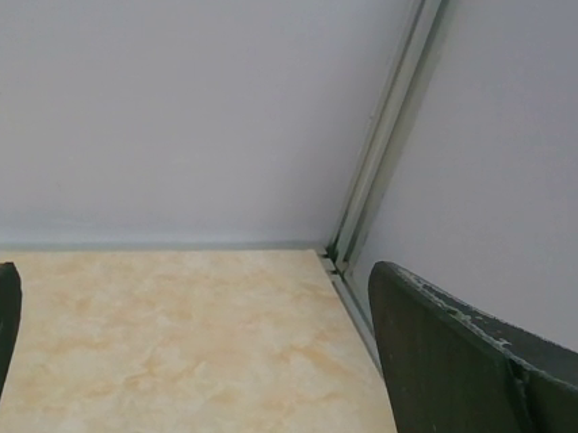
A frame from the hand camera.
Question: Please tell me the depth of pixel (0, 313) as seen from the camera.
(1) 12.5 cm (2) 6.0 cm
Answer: 1

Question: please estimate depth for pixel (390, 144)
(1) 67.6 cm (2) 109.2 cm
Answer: 1

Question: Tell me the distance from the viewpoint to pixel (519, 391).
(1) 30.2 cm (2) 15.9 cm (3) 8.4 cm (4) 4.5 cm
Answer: 3

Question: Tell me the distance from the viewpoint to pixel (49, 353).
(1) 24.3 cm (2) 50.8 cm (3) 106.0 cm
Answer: 2

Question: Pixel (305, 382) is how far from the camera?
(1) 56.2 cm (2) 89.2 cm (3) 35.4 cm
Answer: 1

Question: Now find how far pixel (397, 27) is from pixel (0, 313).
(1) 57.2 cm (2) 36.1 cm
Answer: 1

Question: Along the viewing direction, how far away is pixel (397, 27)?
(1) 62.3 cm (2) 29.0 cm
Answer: 1

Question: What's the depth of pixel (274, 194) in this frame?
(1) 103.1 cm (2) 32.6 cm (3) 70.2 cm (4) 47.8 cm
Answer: 3

